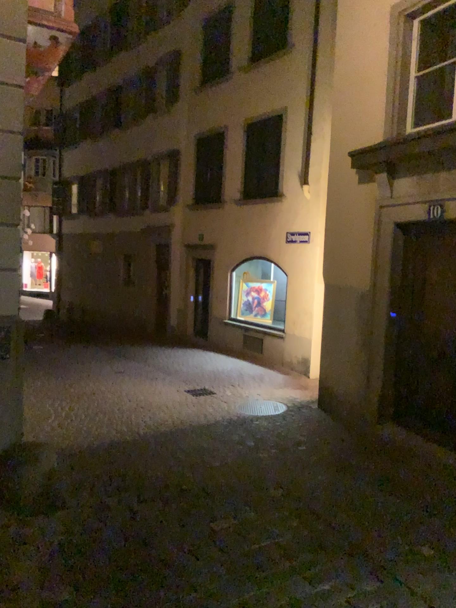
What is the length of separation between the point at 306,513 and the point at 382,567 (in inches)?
29.1

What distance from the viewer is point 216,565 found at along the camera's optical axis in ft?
9.53

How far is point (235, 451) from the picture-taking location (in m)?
4.86

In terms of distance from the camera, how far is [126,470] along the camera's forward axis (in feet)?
14.3

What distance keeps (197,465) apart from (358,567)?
1876 millimetres

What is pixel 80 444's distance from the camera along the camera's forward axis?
4.94 metres

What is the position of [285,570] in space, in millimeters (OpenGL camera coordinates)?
(328, -1544, -2877)

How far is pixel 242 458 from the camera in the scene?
4.68 m

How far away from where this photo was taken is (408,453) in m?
4.82

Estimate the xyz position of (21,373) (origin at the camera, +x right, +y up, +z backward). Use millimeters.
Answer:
(-1472, -541, -3635)

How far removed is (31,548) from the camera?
3020 mm

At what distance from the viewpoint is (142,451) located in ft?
15.8

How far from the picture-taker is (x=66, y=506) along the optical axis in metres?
3.64

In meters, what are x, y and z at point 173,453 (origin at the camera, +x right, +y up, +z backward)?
(-0.50, -1.47, -4.78)

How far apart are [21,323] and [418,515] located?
10.4ft
